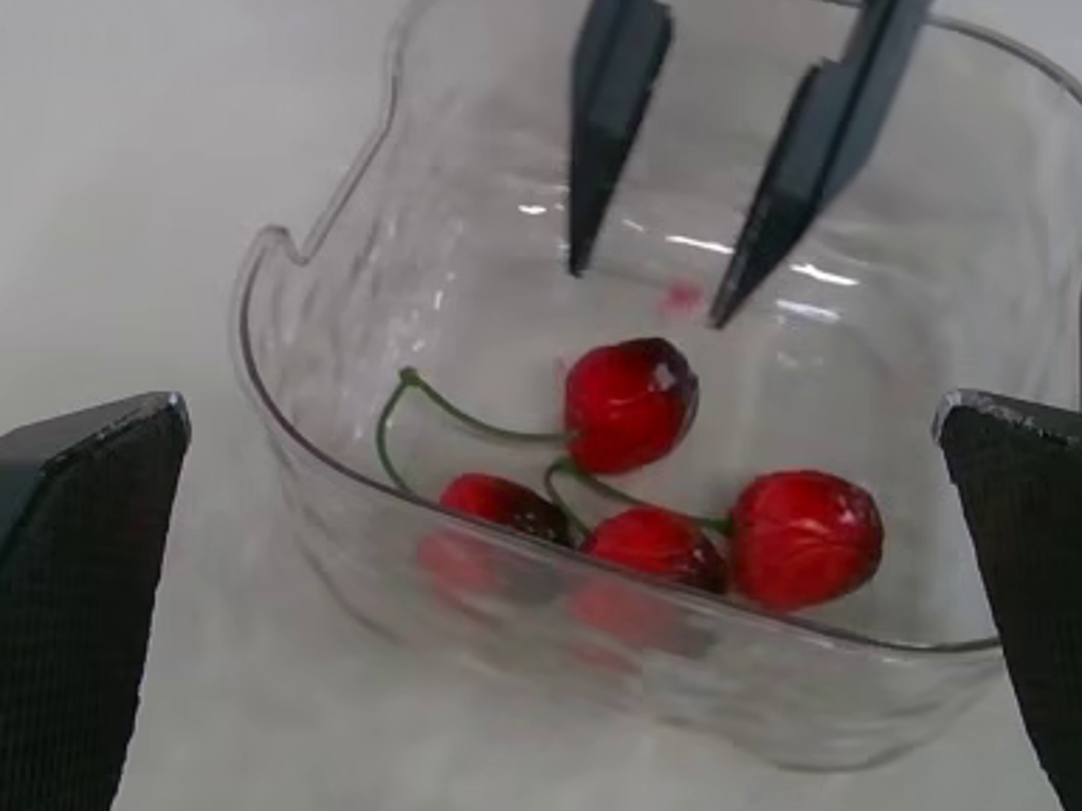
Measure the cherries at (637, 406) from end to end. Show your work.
Real size ≈ 2.8 cm
Edges: (564, 406), (694, 406)
Size in pixels = 694 - 564 = 130 px
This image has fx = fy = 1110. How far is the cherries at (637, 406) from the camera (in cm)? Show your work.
Depth = focal length × real size / size in pixels = 1110 × 2.8 / 130 = 23.9 cm
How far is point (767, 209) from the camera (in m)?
0.219
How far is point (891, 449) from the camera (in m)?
0.265
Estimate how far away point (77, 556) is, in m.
0.074
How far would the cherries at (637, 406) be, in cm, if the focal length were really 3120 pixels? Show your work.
Depth = focal length × real size / size in pixels = 3120 × 2.8 / 130 = 67.2 cm
